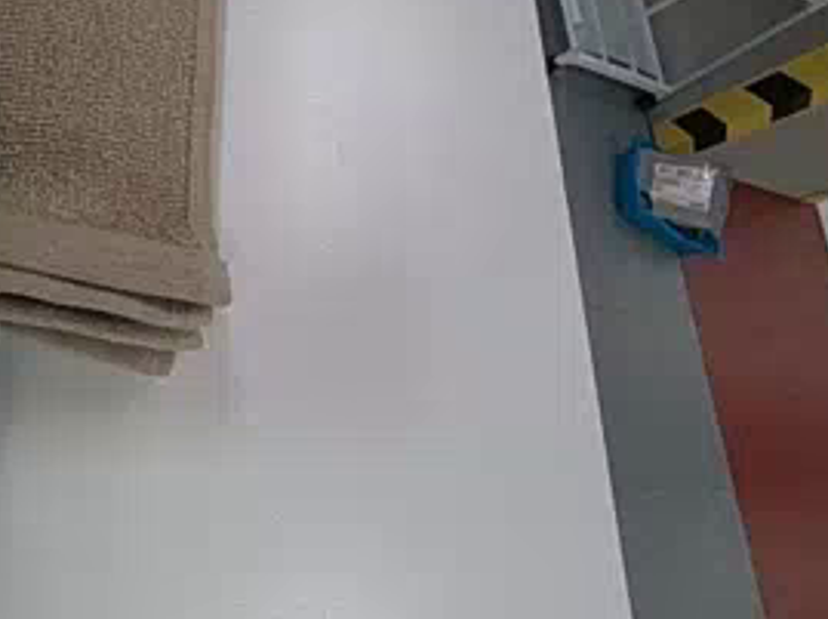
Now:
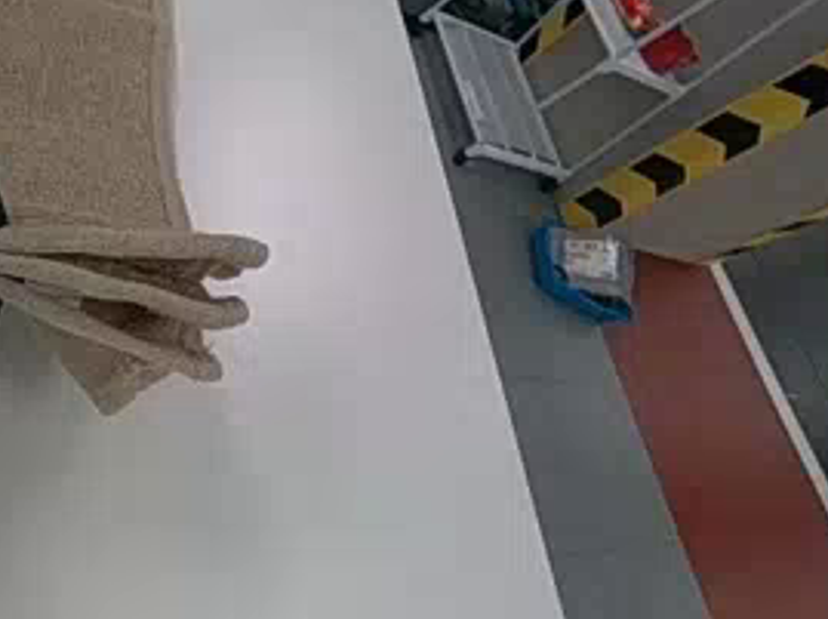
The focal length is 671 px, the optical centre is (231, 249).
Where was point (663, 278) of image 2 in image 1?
[761, 213]
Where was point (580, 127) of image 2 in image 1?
[693, 38]
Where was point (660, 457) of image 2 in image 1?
[724, 399]
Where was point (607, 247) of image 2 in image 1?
[703, 175]
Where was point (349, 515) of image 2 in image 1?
[395, 481]
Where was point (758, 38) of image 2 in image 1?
out of view
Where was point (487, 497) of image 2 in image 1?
[559, 468]
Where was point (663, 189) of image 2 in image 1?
[779, 114]
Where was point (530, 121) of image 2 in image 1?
[635, 28]
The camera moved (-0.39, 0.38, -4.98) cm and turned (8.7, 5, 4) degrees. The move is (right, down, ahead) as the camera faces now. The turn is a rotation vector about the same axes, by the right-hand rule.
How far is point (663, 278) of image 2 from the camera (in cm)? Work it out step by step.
Same point in image 1: (761, 213)
Lens distortion: small
Without the rotation = (761, 213) rotated by (-8.7, -5, -4) degrees = (672, 281)
Shift in x = 672 - 663 = 9 px, too small to triangulate
Depth ≈ 228.9 cm
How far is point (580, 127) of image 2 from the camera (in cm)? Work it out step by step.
Same point in image 1: (693, 38)
Lens distortion: small
Without the rotation = (693, 38) rotated by (-8.7, -5, -4) degrees = (586, 127)
Shift in x = 586 - 580 = 6 px, too small to triangulate
Depth ≈ 204.4 cm
